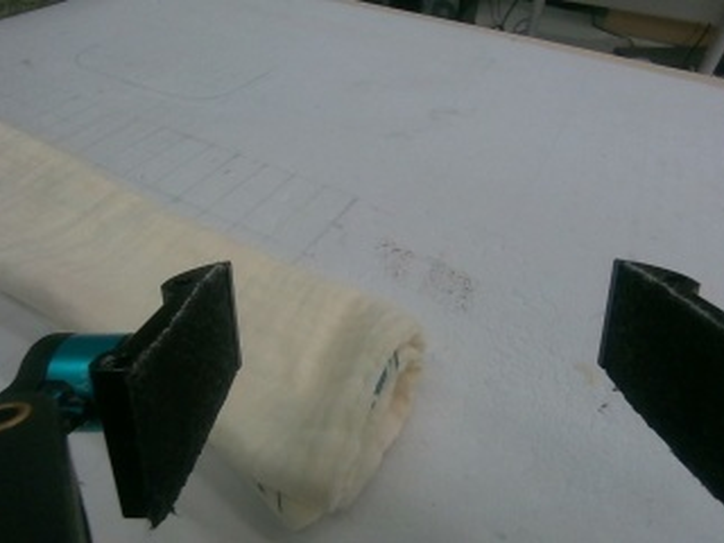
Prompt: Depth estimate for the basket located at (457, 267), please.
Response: No basket visible.

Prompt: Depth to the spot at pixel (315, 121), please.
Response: 30.4 cm.

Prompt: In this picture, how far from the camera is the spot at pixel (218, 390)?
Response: 9.0 cm.

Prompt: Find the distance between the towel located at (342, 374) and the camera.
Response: 15.1 cm.

